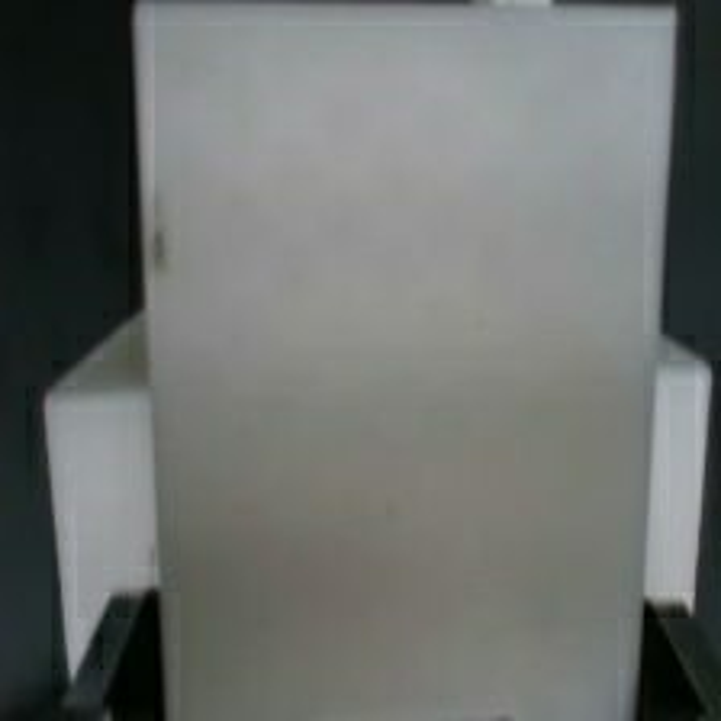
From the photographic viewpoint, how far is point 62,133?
212 mm

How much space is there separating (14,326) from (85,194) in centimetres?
4.7

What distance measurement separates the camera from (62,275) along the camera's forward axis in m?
0.219

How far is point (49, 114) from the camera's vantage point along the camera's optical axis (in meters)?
0.211

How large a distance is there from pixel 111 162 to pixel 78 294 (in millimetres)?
36

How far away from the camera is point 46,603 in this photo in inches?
9.29

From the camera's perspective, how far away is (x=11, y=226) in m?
0.216

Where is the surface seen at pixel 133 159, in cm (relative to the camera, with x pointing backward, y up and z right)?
(-21.4, 4.6, -9.7)

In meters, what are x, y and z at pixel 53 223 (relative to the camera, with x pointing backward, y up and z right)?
(-0.217, 0.031, -0.133)

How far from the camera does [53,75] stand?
0.210 meters

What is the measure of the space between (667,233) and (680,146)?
2.1 centimetres

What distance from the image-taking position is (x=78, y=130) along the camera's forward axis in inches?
8.37

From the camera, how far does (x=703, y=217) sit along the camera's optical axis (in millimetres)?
222

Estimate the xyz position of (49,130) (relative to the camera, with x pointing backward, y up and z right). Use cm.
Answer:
(-21.2, 5.3, -13.1)

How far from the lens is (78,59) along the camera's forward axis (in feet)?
0.686

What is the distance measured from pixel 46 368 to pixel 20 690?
9.1 centimetres
